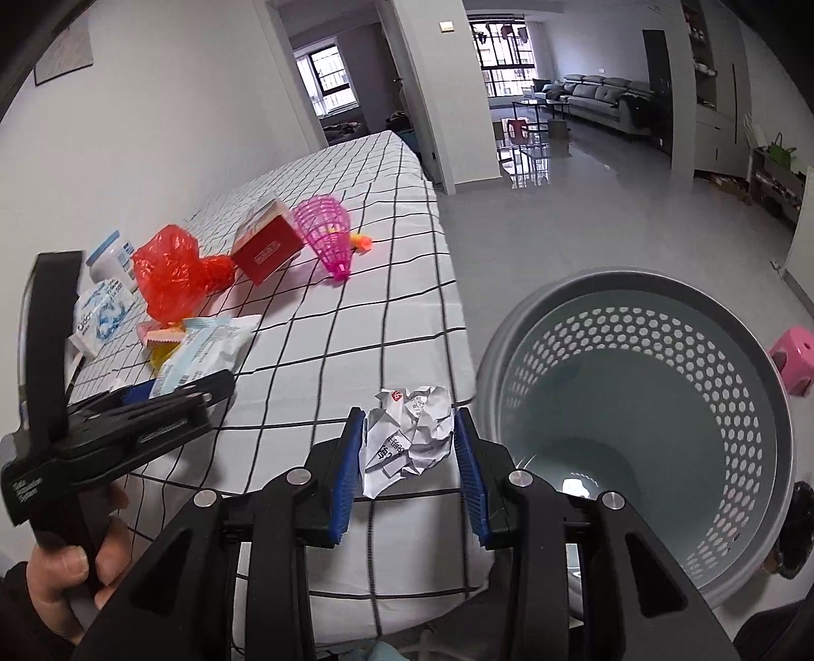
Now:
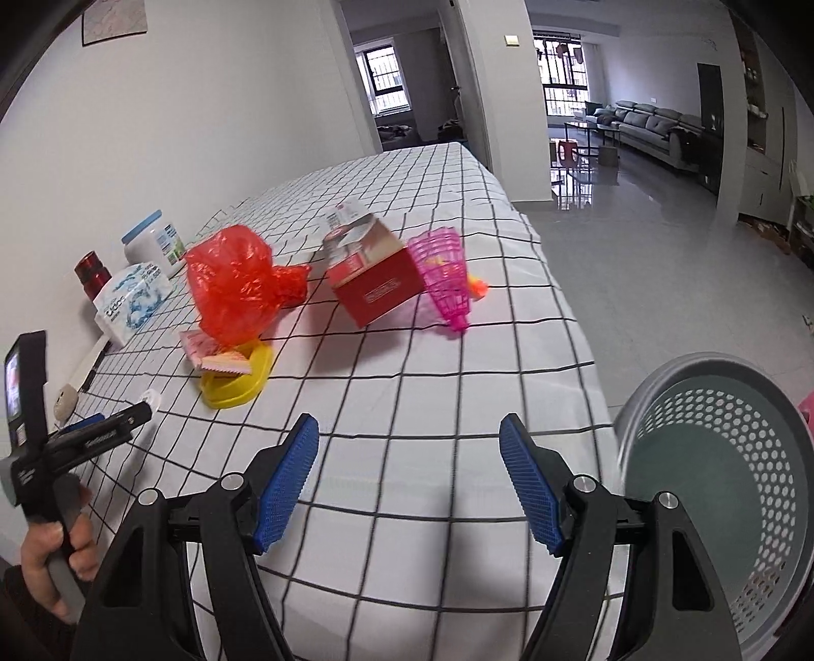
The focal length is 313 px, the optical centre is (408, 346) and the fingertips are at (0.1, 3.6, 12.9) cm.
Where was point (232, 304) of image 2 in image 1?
[167, 287]
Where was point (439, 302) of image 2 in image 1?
[322, 257]
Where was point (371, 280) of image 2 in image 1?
[257, 245]
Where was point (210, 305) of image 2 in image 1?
[152, 291]
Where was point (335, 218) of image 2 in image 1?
[253, 209]
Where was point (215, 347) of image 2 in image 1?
[159, 327]
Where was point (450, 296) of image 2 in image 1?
[328, 250]
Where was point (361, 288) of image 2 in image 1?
[250, 253]
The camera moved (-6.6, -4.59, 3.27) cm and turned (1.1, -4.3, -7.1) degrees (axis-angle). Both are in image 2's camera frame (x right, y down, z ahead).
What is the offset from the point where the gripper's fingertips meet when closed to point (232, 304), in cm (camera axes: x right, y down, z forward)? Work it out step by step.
Same point in image 1: (167, 287)
Lens distortion: too large to triangulate
Estimated depth ≈ 20.7 cm
Right of the camera ≈ -13.2 cm
Down from the camera ≈ -3.2 cm
From the fingertips = (right, down, depth) − fingertips = (-13.2, -3.2, 20.7) − (0.1, 3.6, 12.9) = (-13.3, -6.8, 7.8) cm
Would closing now pinch that exact spot? no
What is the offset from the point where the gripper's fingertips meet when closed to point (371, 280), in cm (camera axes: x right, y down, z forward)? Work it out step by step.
Same point in image 1: (257, 245)
Lens distortion: too large to triangulate
Estimated depth ≈ 18.5 cm
Right of the camera = (x − centre x) × depth / focal length = (371 − 408) × 18.5 / 313 = -2.2 cm
Down from the camera = (y − centre y) × depth / focal length = (280 − 346) × 18.5 / 313 = -3.9 cm
From the fingertips = (right, down, depth) − fingertips = (-2.2, -3.9, 18.5) − (0.1, 3.6, 12.9) = (-2.3, -7.5, 5.6) cm
Would closing now pinch that exact spot? no
